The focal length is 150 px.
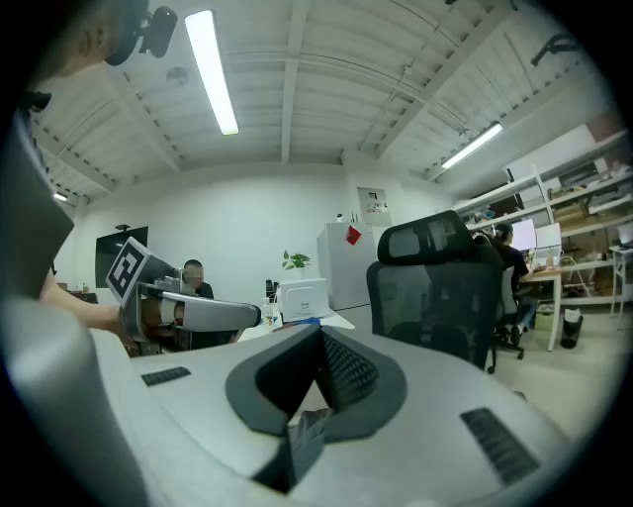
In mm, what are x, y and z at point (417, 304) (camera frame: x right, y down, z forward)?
(353, 188, 461)

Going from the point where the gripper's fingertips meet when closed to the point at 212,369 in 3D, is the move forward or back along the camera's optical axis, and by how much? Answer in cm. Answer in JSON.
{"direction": "back", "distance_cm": 5.0}

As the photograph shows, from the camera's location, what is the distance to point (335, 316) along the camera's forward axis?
2.887 feet

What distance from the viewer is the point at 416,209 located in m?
2.308

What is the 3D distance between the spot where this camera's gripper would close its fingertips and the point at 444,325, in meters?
0.521

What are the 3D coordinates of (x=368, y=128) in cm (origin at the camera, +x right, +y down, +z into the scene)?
(67.5, -169.1, 164.0)

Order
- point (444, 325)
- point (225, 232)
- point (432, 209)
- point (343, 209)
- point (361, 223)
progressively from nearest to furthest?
point (444, 325), point (361, 223), point (225, 232), point (343, 209), point (432, 209)

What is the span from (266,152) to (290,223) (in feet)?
3.930

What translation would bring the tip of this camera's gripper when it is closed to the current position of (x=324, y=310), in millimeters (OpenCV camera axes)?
(43, 313, 787)

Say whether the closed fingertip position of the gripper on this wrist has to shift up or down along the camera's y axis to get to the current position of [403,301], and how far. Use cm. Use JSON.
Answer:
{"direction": "down", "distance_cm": 13.6}

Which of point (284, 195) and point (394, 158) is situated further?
point (394, 158)

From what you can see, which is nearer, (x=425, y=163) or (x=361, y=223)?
(x=361, y=223)

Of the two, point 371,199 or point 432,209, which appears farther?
point 432,209

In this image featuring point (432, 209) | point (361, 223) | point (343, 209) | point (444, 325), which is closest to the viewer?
point (444, 325)

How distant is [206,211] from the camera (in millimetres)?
1666

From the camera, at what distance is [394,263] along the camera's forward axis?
0.569 meters

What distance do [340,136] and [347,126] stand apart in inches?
7.63

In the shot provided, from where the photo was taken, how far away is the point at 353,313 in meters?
1.316

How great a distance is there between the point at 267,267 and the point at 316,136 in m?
1.896

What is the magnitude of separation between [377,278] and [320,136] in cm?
208.4

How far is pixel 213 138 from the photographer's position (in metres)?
1.419

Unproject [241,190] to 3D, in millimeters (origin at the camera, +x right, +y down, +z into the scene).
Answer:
(-1040, -825, 1795)

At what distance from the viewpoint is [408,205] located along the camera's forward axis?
2256 mm

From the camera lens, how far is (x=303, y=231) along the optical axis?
1.901m

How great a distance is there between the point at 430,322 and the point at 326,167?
229.1 cm

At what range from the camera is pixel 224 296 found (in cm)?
160.0

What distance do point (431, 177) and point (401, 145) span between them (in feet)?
3.969
